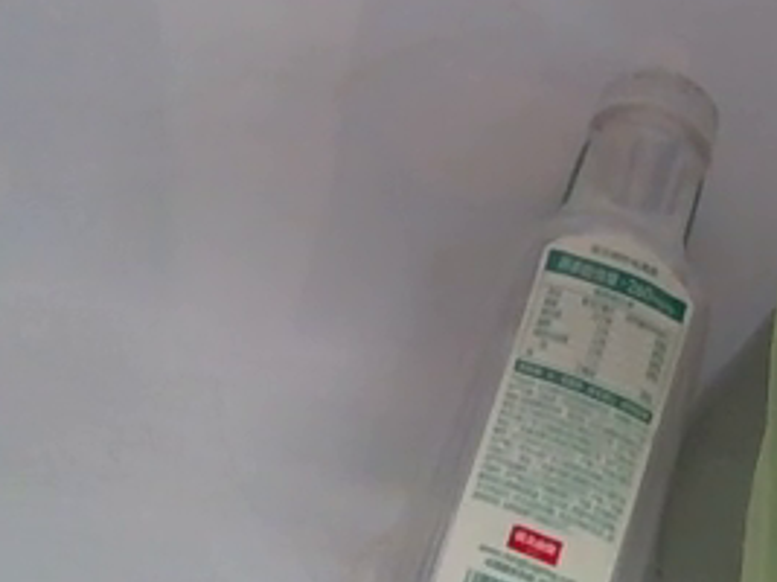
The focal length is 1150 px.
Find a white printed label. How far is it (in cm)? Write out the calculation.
Location: (536, 533)
Opposite edges: (484, 432), (640, 482)
Size in the image = sqrt((640 - 484)**2 + (482 - 432)**2) = 164 px
Physical size ~ 3.9 cm
Distance = focal length * physical size / size in the image = 1150 * 3.9 / 164 = 27.3 cm
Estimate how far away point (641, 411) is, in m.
0.288
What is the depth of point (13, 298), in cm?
33.2
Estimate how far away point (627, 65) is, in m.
0.421
